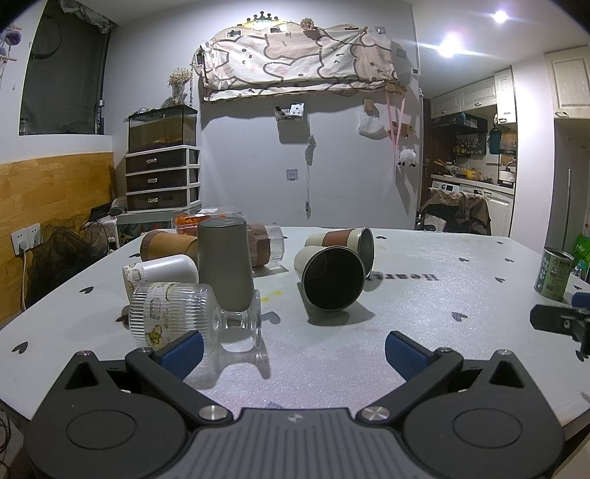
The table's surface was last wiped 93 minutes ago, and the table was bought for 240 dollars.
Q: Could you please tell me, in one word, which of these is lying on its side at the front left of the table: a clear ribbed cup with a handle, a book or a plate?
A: Cup
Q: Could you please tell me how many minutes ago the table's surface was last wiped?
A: The table's surface was last wiped 93 minutes ago.
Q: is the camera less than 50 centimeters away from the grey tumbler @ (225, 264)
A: yes
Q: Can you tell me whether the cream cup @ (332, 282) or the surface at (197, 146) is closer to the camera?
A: cream cup @ (332, 282)
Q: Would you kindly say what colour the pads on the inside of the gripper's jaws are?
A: Dark blue
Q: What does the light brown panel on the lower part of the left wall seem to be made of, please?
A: Wood
